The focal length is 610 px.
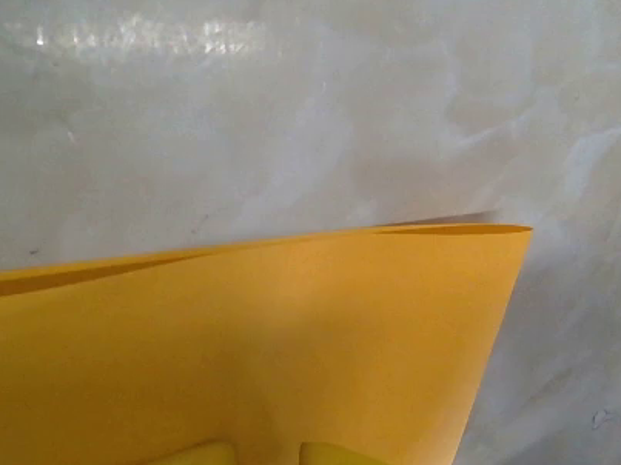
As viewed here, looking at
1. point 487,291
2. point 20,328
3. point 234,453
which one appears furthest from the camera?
point 487,291

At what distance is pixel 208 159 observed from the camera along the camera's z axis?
7.1 cm

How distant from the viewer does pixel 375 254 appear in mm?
94

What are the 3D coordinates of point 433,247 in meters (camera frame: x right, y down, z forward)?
(0.020, 0.002, 0.102)

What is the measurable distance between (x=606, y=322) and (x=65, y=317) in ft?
0.483

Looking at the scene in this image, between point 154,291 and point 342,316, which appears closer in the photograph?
point 154,291

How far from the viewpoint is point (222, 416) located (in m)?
0.085

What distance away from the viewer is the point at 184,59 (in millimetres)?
65

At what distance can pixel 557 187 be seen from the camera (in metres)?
0.124

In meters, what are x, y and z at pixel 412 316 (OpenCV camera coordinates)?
(0.017, 0.014, 0.105)

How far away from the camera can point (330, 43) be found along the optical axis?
0.077 m

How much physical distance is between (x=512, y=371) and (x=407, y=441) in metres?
0.036

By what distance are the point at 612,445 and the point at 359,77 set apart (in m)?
0.185

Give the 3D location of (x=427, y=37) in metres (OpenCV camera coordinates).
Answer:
(0.016, -0.027, 0.087)

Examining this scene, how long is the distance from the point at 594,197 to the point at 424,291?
0.055 meters

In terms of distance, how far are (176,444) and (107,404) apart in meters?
0.014

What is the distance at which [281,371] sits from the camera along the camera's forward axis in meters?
0.089

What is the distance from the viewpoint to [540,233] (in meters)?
0.127

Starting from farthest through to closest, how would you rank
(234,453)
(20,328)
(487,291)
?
(487,291)
(234,453)
(20,328)

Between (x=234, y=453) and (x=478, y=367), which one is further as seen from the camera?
(x=478, y=367)

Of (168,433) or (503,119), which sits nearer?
(168,433)

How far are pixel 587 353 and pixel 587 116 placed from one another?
73 millimetres

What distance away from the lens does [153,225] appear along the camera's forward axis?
6.9cm
